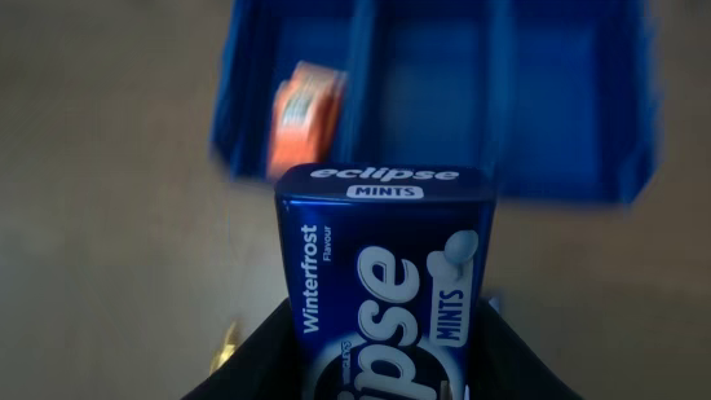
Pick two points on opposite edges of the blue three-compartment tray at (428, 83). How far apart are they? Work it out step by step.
Actual size: about 28.8 cm
Opposite edges: (221, 75), (649, 85)
Size in pixels = sqrt((649 - 221)^2 + (85 - 75)^2) = 428 px
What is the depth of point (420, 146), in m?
0.355
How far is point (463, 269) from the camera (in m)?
0.067
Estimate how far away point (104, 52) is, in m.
0.403
